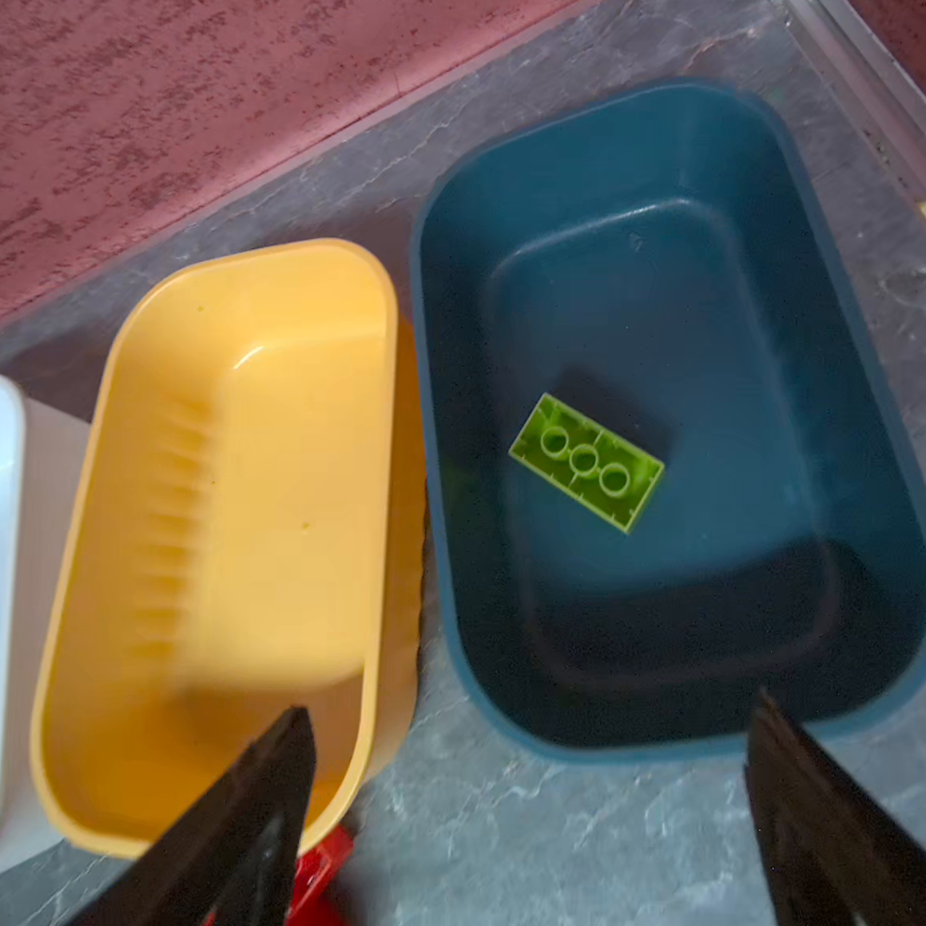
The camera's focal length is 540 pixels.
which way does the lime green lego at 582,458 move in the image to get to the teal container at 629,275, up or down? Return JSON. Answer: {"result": "up"}
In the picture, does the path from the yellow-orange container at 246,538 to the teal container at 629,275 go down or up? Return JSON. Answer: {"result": "up"}
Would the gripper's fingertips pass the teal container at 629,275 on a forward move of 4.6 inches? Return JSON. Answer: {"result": false}
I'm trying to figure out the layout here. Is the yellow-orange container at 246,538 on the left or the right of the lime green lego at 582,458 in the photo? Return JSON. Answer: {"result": "left"}
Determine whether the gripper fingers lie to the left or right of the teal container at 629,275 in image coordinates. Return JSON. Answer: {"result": "left"}
